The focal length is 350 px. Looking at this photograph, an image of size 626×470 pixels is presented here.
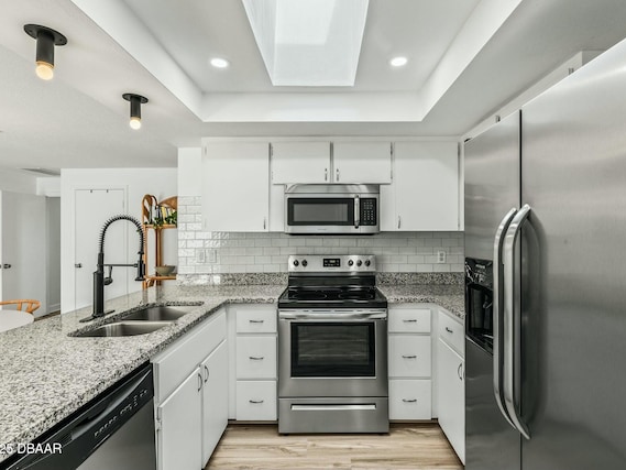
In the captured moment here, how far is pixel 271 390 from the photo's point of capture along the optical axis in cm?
245

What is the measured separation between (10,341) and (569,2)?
244 centimetres

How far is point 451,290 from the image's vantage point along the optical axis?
2.77m

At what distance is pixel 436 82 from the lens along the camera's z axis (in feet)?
6.82

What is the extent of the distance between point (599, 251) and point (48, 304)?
7210mm

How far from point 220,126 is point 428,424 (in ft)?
8.51

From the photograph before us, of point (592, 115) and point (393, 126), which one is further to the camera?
point (393, 126)

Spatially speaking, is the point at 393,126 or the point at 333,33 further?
the point at 393,126

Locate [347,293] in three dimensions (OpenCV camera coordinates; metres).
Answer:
(0.27, 0.46, 2.77)

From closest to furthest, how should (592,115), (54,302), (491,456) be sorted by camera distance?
(592,115)
(491,456)
(54,302)

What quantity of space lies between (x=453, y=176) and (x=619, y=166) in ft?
7.56

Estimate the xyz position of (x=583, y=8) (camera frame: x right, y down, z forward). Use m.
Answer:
(0.97, -0.81, 1.22)

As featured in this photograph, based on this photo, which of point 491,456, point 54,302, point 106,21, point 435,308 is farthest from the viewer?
point 54,302

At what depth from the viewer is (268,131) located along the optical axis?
8.79 ft

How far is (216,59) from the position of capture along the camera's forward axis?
2002 mm

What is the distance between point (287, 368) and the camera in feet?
7.89

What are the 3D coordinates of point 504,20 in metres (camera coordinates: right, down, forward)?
(0.73, -0.81, 1.31)

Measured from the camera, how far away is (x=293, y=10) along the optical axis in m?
1.95

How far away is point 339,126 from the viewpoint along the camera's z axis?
2550mm

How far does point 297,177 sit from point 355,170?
1.55ft

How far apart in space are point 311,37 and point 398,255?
186cm

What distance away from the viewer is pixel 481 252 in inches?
46.9

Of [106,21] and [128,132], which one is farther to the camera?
[128,132]
